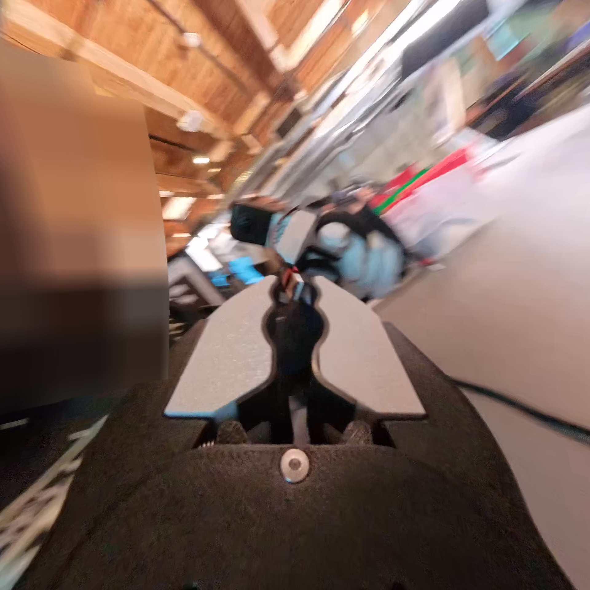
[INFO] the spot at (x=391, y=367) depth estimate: 0.08 meters
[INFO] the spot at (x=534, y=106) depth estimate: 3.14 meters
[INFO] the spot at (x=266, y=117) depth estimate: 4.69 meters
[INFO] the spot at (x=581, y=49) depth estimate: 1.64 meters
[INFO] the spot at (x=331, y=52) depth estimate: 4.21 meters
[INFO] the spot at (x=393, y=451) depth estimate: 0.05 meters
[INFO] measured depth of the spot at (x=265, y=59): 3.61 meters
